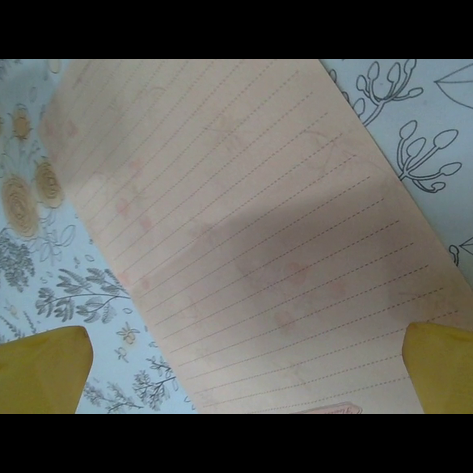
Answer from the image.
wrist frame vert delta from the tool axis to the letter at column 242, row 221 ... up 1.9 cm
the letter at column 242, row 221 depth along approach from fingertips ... 4.2 cm
